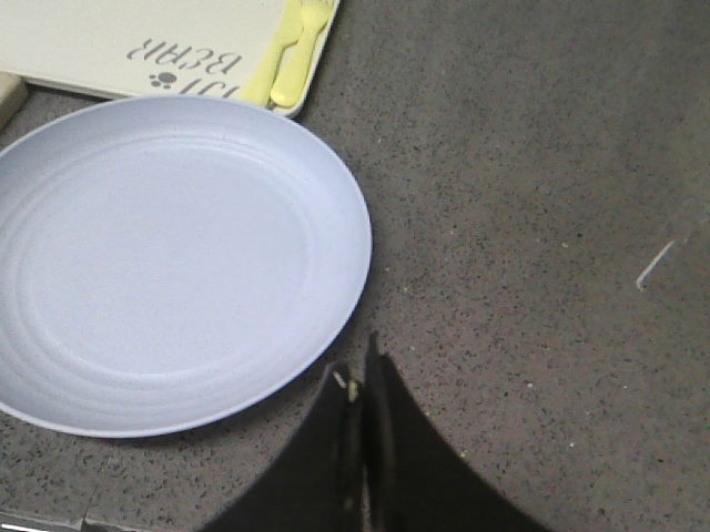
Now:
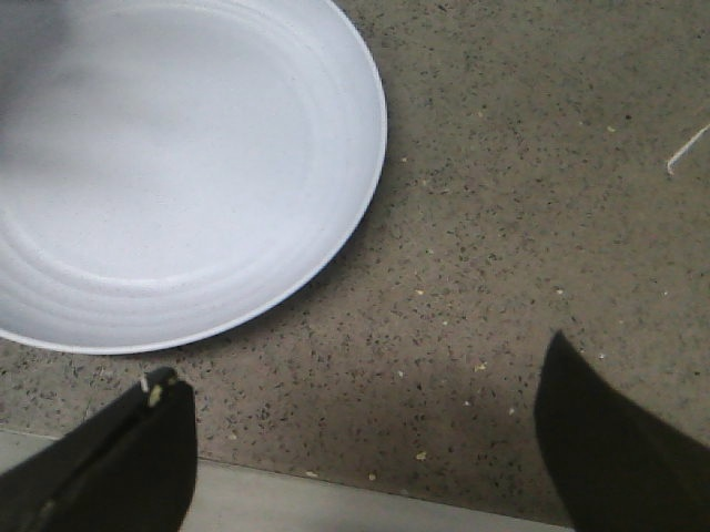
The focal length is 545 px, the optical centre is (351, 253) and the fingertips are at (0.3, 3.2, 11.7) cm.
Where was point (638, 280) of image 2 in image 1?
[600, 375]
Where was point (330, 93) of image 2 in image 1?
[323, 215]
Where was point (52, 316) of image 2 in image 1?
[70, 406]
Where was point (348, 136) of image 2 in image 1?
[339, 250]
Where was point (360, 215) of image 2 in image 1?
[348, 315]
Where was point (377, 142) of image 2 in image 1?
[363, 254]
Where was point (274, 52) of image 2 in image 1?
[276, 183]
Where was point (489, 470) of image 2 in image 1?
out of view
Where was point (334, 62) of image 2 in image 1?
[327, 190]
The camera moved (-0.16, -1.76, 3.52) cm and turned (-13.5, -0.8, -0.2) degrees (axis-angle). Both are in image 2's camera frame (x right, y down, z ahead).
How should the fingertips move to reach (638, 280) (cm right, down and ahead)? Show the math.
Same point in image 1: (600, 375)
Lens distortion: small
Without the rotation = (600, 375) rotated by (13.5, 0.8, 0.2) degrees = (603, 246)
Parallax in x = 603 − 638 = -35 px
Pixels from centre = 603 − 351 = 252 px
Depth = (focal length × move right − pixels from centre × move ahead) / parallax = (545 × (-0.16) − 252 × 3.52) / (-35) = (-87.2 − 887.04) / (-35) = -974.24 / (-35) = 27.8 cm
Right of the camera = (x − centre x) × depth / focal length = (638 − 351) × 27.8 / 545 = 14.6 cm
Down from the camera = (y − centre y) × depth / focal length = (280 − 253) × 27.8 / 545 = 1.4 cm
Offset = (right, down, depth) − fingertips = (14.6, 1.4, 27.8) − (0.3, 3.2, 11.7) = (14.3, -1.8, 16.1) cm
Between the fingers? no
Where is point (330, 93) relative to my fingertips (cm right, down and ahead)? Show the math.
Same point in image 1: (323, 215)
Lens distortion: small
Without the rotation = (323, 215) rotated by (13.5, 0.8, 0.2) degrees = (330, 81)
Parallax in y = 81 − 93 = -12 px
Pixels from centre = 81 − 253 = -172 px
Depth = (focal length × move down − pixels from centre × move ahead) / parallax = (545 × (-1.76) − (-172) × 3.52) / (-12) = (-959.2 − (-605.44)) / (-12) = -353.76 / (-12) = 29.5 cm
Right of the camera = (x − centre x) × depth / focal length = (330 − 351) × 29.5 / 545 = -1.1 cm
Down from the camera = (y − centre y) × depth / focal length = (93 − 253) × 29.5 / 545 = -8.7 cm
Offset = (right, down, depth) − fingertips = (-1.1, -8.7, 29.5) − (0.3, 3.2, 11.7) = (-1.4, -11.9, 17.8) cm
Between the fingers? no
